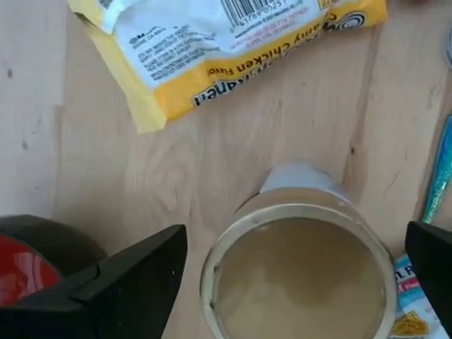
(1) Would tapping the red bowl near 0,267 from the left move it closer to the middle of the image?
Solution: yes
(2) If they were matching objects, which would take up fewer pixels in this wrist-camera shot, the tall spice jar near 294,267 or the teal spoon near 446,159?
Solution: the teal spoon
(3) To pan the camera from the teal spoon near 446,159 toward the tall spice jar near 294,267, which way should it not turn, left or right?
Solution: right
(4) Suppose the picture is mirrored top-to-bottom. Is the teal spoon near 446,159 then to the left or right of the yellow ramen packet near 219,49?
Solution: right
